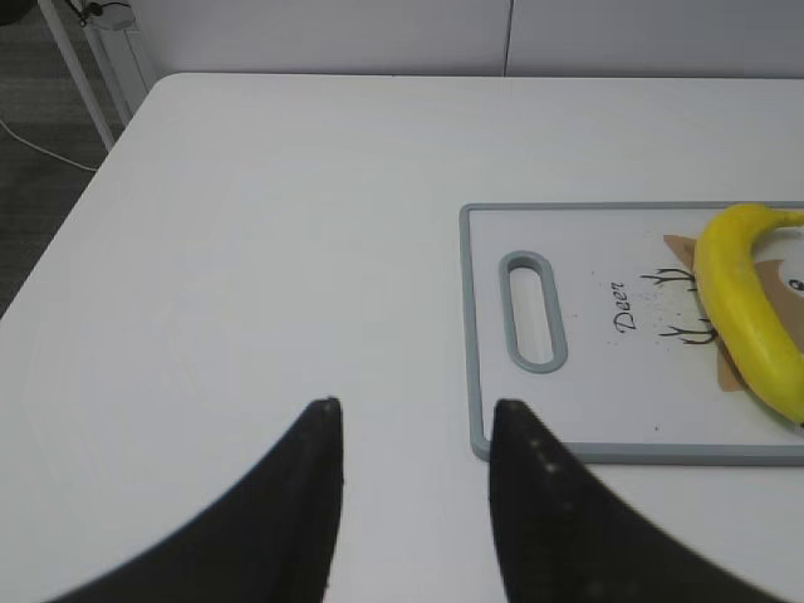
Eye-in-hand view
Depth of the slot handle at [533, 312] from the viewer (cm)?
Answer: 43.8cm.
Should the TCP slide left or right to align with the board at [589, 413]?
Answer: Right, I think.
What lateral offset separates the slot handle at [533, 312] from the gripper's fingertips (cm)?
Answer: 8.7cm to the right, more or less.
If the hand keeps moving straight where it points, how far until the fingertips are level with the board at [589, 413] (cm)?
Answer: Roughly 22.8cm.
